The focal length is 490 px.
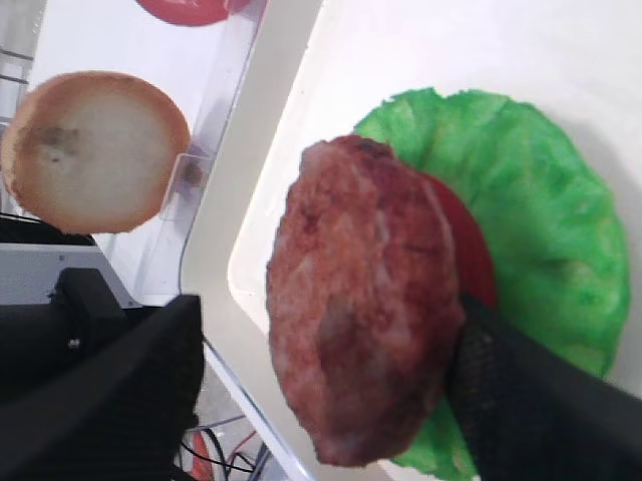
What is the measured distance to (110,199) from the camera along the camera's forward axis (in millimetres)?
279

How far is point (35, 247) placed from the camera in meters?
0.850

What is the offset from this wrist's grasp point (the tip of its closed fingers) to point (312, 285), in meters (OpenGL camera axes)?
(-0.003, 0.008, -0.013)

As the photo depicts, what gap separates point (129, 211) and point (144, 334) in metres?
0.212

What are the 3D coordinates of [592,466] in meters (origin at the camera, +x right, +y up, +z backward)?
(0.032, -0.029, -0.059)

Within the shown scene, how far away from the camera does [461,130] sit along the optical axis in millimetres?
152

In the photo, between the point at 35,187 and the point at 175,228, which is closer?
the point at 35,187

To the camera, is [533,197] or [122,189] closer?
[533,197]

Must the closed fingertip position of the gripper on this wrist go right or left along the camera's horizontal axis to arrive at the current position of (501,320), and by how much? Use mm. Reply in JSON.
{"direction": "right", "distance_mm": 37}

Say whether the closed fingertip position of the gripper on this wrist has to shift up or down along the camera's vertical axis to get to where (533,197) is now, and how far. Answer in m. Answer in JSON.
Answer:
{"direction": "up", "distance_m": 0.033}

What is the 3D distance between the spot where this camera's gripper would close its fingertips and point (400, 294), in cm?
2.4

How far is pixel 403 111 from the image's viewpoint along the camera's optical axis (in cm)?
16.8

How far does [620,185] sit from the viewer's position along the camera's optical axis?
0.140 meters

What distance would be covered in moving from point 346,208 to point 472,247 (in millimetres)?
36

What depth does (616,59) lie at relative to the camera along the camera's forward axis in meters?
0.142

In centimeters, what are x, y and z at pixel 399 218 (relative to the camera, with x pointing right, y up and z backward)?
(1.8, 0.1, -11.4)

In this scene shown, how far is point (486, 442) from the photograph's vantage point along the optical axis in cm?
9.6

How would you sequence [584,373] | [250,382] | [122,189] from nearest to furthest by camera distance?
[584,373] → [250,382] → [122,189]

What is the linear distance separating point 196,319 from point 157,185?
197mm

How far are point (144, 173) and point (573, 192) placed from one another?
9.15 inches

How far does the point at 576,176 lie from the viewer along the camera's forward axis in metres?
0.128

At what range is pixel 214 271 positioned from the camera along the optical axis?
0.274 metres

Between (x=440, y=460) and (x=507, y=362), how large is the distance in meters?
0.077

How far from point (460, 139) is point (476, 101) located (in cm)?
1.2

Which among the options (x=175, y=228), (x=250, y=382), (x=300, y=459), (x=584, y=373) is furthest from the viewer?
(x=175, y=228)

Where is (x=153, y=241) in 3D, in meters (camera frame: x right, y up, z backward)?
(-0.120, -0.011, -0.346)

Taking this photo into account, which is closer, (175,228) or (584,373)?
(584,373)
